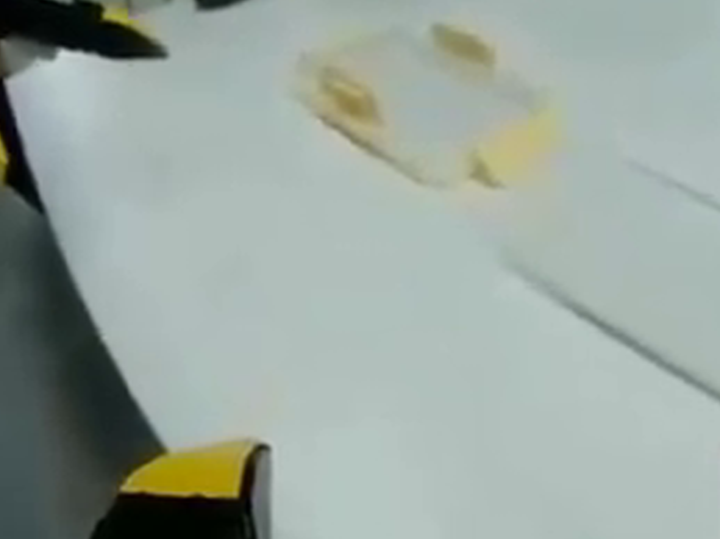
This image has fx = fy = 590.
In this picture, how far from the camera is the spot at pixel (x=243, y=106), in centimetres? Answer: about 40.2 centimetres
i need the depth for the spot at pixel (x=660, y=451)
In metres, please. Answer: about 0.193 metres
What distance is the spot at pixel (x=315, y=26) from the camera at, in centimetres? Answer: about 49.2 centimetres
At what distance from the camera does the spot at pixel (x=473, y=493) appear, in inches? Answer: about 7.8 inches
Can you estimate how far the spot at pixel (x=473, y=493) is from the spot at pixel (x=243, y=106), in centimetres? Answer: about 30.6 centimetres
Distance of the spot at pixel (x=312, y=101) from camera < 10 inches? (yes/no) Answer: no
